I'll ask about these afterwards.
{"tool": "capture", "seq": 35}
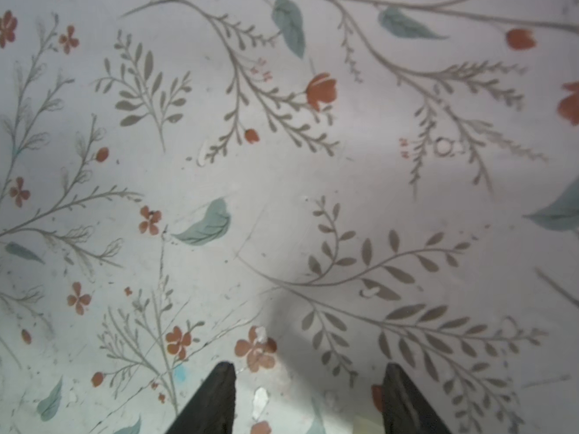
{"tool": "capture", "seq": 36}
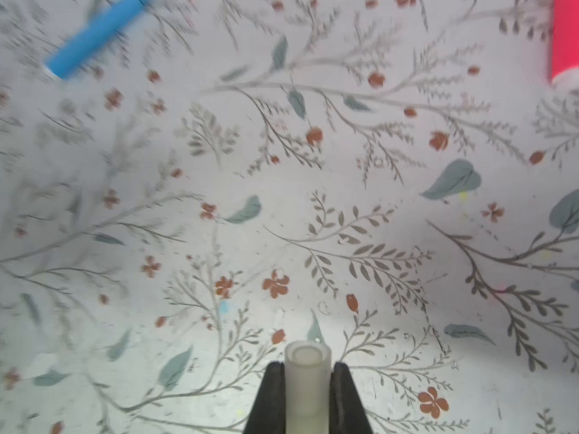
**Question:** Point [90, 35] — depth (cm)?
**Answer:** Roughly 25.3 centimetres from the viewpoint.

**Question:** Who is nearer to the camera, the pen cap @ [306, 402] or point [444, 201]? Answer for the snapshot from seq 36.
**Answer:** The pen cap @ [306, 402], by the look of it.

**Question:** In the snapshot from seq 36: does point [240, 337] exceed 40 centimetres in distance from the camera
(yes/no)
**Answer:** No.

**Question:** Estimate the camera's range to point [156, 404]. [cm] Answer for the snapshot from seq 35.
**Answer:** 13.2 centimetres or so.

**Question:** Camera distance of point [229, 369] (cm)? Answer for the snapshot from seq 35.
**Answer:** The camera is 9.3 centimetres from point [229, 369].

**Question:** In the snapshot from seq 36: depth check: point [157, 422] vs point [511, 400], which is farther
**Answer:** Point [157, 422] is the more distant one.

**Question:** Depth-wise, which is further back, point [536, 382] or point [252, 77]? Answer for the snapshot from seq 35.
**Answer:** That's point [252, 77].

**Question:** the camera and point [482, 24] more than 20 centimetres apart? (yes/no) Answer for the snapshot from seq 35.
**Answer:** No.

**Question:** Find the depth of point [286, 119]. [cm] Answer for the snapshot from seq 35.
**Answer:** 10.9 centimetres or so.

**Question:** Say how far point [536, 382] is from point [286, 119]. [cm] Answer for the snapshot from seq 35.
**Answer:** It comes to 11.3 centimetres.

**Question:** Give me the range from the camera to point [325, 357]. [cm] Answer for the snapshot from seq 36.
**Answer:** 9.4 centimetres, roughly.

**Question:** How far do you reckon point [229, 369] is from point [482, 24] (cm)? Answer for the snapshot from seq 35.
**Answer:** They're about 12.8 centimetres apart.

